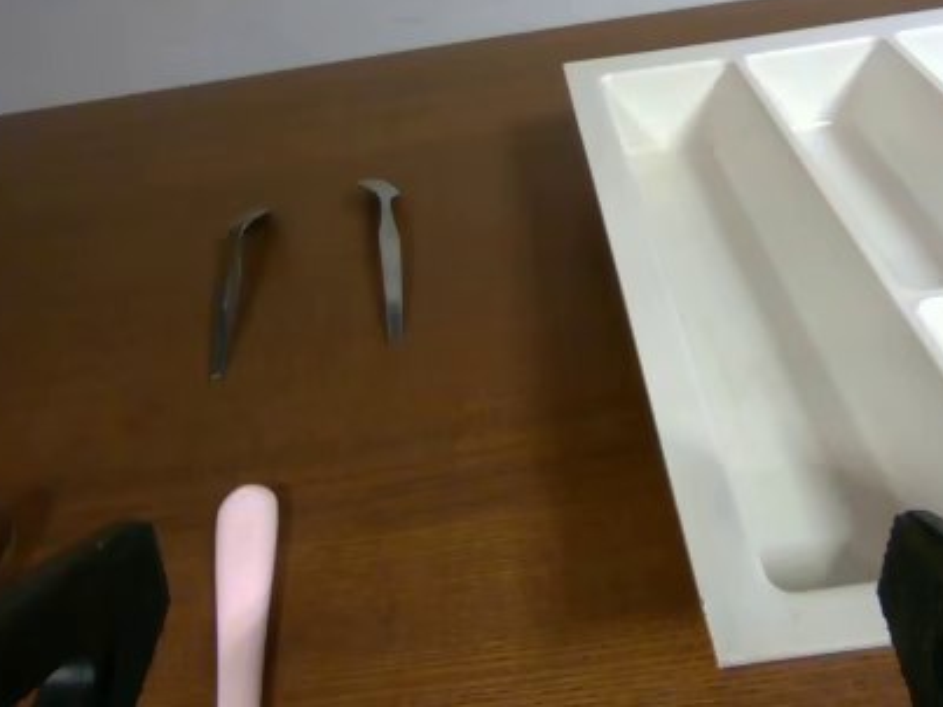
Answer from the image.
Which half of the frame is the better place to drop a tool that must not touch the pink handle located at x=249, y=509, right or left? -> right
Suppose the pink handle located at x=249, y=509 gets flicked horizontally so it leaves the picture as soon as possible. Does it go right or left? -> left
